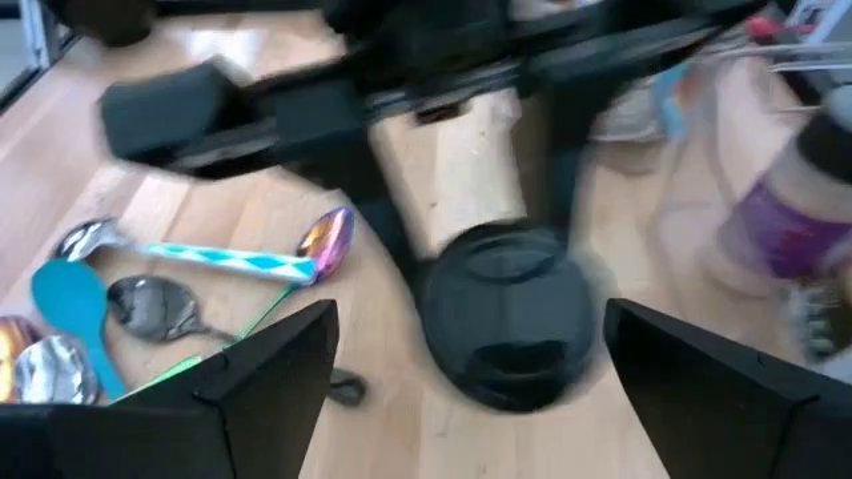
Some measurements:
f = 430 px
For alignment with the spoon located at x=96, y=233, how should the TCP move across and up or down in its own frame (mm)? left 241 mm, then down 42 mm
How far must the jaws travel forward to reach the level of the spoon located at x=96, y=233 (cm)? 18 cm
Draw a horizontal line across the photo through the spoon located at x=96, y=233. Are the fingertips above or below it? below
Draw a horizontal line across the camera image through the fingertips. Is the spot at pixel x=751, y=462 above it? no
